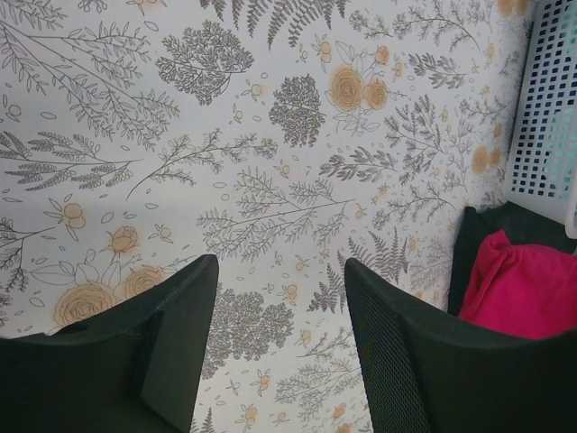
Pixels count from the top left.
From the camera's point of view, which is nearer: the point at 454,100 or the point at 495,139? Answer: The point at 454,100.
Is the point at 178,360 set back farther from the camera than the point at 185,166? Answer: No.
hey which is further back, the point at 28,288 or the point at 252,369 Answer: The point at 252,369.
In this picture, how far from the camera is the point at 445,187? [m] Round it. Answer: About 0.45 meters.
I need the actual distance from the point at 28,288 to the point at 178,360, not the on-screen one. [m] Round it. Answer: About 0.19 meters.
Give an estimate of the distance between the point at 445,187 and the point at 252,369. [m] Round it. Answer: About 0.32 meters.
Give the 3D distance separating the point at 454,100 and the point at 185,166. [m] Round it. Answer: About 0.34 meters.
